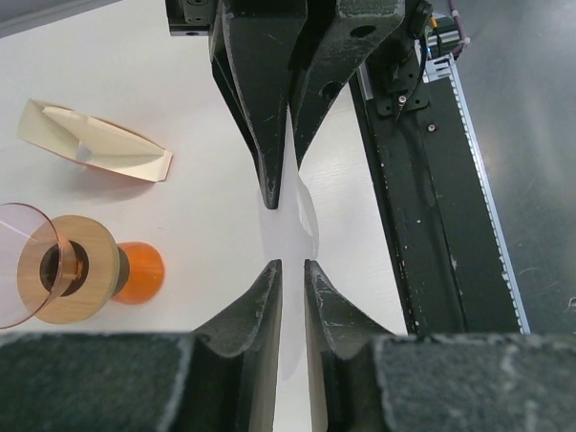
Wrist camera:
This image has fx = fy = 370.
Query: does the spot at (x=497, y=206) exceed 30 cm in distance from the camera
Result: yes
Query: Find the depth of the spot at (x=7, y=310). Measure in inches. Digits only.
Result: 14.3
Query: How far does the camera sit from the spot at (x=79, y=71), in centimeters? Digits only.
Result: 63.8
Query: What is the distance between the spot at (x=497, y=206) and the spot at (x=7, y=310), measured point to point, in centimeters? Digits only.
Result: 56.0
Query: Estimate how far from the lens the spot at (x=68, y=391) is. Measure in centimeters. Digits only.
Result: 3.2
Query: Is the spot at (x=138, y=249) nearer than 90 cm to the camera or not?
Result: yes
